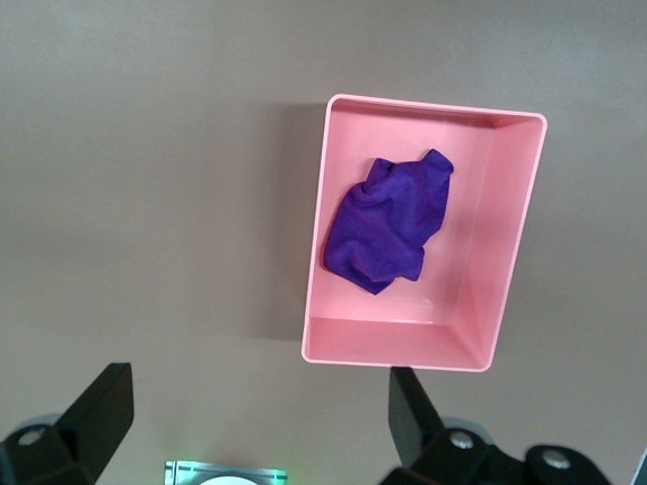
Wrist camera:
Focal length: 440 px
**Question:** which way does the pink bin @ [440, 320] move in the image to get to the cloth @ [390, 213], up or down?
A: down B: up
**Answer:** B: up

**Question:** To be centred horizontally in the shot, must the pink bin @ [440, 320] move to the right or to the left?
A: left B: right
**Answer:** A: left

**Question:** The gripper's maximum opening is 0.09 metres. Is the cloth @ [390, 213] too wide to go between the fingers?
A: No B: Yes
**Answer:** B: Yes

